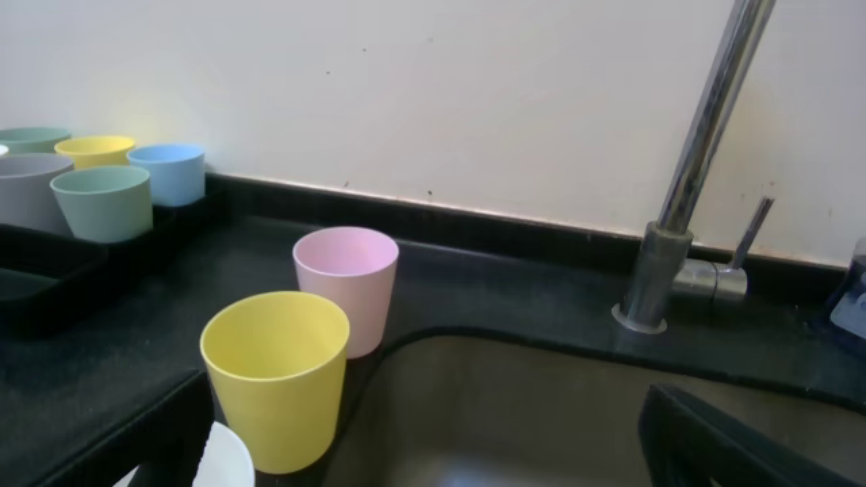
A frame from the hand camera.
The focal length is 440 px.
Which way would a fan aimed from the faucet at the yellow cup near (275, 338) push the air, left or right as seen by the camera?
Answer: left
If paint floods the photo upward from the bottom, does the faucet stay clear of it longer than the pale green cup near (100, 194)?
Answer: no
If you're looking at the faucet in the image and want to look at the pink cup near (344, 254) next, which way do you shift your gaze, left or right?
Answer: left
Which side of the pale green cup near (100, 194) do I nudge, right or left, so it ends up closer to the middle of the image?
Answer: left
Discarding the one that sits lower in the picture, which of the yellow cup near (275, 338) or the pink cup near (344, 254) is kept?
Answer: the pink cup
